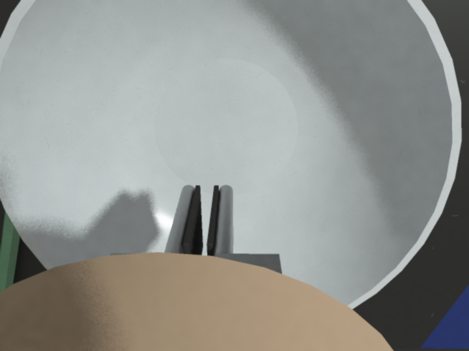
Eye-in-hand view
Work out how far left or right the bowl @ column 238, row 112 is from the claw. 0.010 m right
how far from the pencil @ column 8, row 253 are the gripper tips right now 0.139 m
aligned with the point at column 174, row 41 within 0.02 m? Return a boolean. false
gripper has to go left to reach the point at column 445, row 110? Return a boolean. false
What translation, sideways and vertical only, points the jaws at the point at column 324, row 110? 0.048 m right / 0.017 m up
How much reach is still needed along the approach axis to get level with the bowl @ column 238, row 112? 0.064 m
